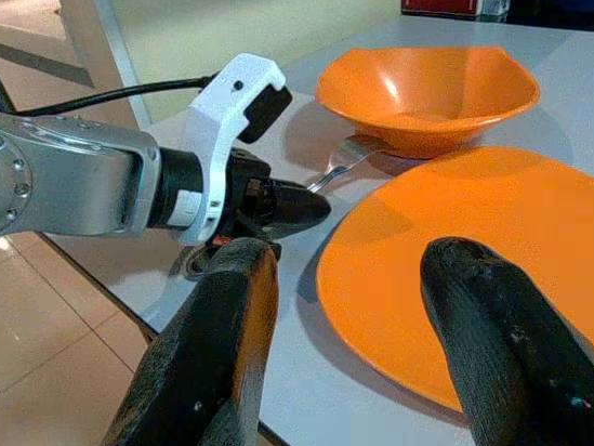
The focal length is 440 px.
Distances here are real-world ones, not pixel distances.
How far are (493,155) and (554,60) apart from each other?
29.0 centimetres

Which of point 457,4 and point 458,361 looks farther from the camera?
point 457,4

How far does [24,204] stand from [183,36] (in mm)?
402

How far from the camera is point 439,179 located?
1.064 ft

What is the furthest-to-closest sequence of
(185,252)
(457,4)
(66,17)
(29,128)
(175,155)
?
(457,4) → (66,17) → (185,252) → (175,155) → (29,128)

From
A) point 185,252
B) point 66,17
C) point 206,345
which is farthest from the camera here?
point 66,17

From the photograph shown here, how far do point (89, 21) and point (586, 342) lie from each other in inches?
21.60

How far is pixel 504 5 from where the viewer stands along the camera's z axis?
0.726 m

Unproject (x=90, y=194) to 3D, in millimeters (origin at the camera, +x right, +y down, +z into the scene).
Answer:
(-95, -13, 205)

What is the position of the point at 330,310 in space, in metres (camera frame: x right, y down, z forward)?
(0.018, 0.046, 0.233)

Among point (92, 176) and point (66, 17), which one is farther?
point (66, 17)

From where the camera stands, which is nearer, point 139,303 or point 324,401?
point 324,401

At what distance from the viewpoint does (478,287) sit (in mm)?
72

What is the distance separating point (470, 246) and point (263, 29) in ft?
1.962

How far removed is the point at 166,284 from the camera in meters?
0.272

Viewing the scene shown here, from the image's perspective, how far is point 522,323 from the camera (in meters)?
0.063

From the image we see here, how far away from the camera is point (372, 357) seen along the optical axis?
206mm

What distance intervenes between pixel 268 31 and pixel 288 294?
48.3cm

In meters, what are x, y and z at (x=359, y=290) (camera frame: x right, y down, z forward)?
(0.035, 0.038, 0.245)

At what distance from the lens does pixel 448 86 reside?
16.12 inches

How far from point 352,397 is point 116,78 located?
456mm

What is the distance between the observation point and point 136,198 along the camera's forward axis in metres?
0.222

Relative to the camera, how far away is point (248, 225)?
10.51 inches
